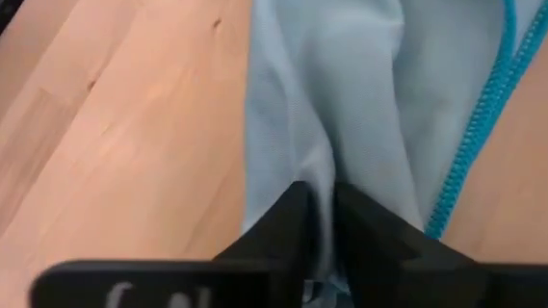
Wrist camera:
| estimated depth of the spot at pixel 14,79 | 191 millimeters. |
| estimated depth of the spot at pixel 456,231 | 105 millimeters. |
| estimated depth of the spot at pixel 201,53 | 156 millimeters. |
